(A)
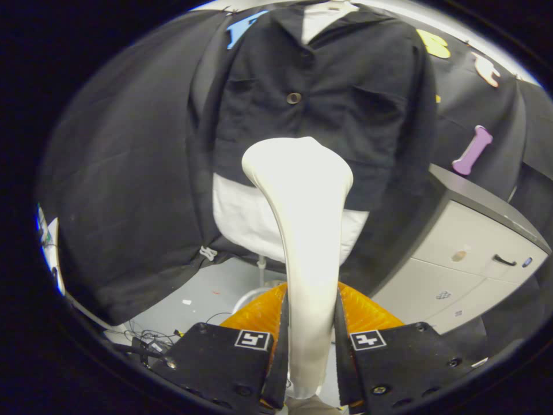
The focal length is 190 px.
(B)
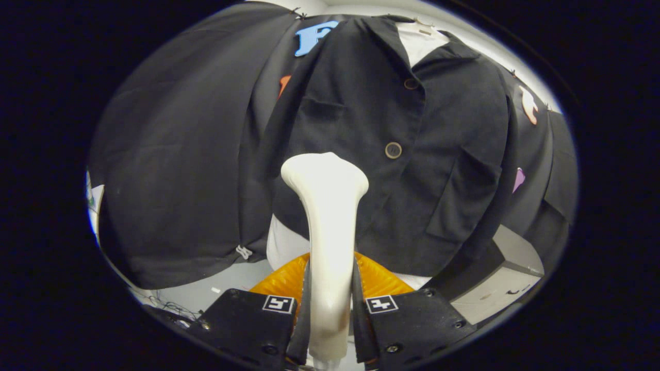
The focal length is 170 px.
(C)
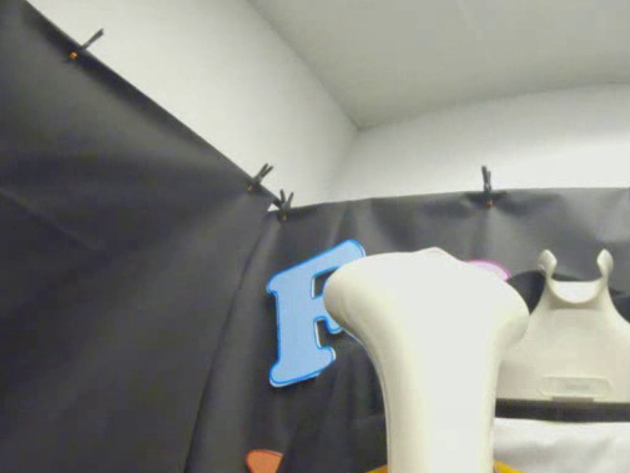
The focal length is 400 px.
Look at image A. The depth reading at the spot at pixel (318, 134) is 281 mm.
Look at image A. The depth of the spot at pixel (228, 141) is 352 mm.
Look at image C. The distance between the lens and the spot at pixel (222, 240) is 1037 mm.
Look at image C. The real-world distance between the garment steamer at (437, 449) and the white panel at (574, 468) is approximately 129 mm.
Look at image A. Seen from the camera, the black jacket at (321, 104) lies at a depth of 254 mm.
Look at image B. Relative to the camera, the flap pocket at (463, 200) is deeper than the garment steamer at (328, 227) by 68 mm.
